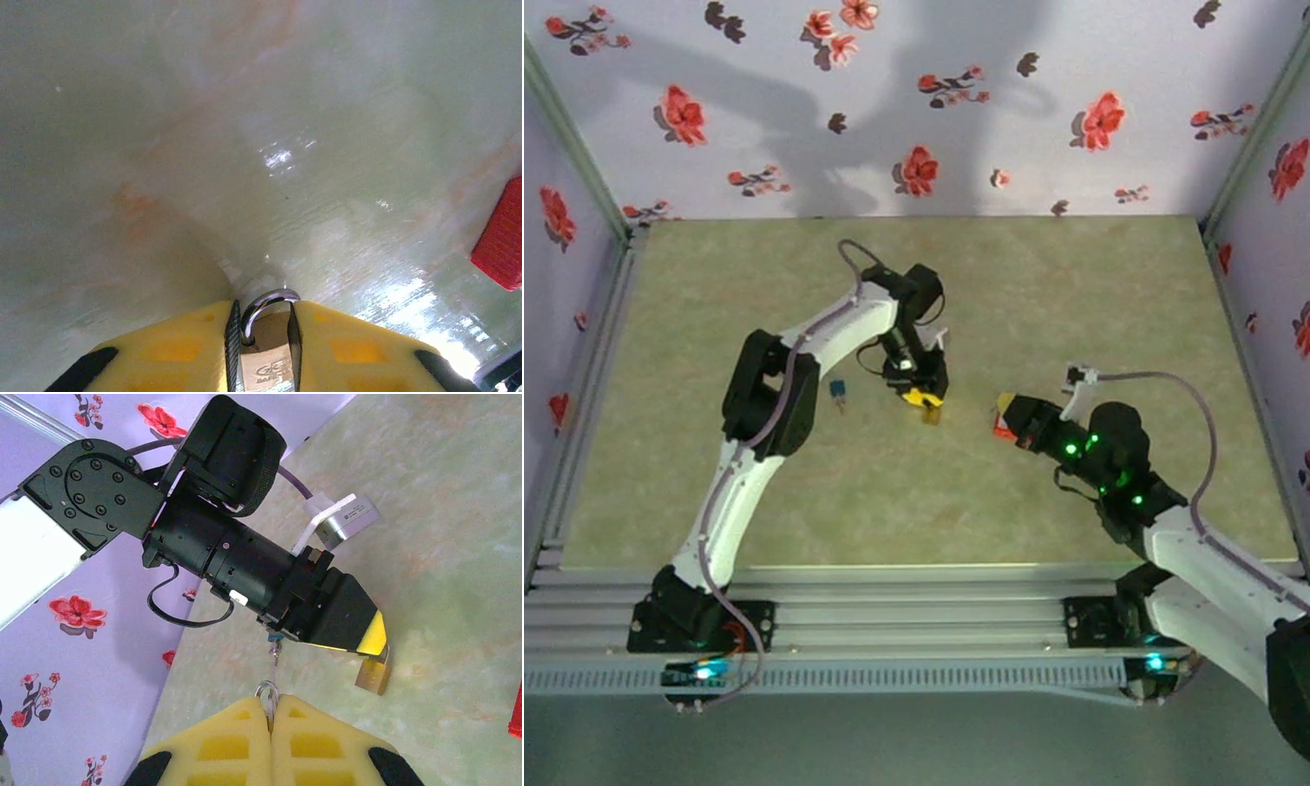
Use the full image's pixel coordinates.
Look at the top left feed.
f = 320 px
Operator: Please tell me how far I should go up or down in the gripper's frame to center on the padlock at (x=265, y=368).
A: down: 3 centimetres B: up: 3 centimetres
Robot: A: down: 3 centimetres
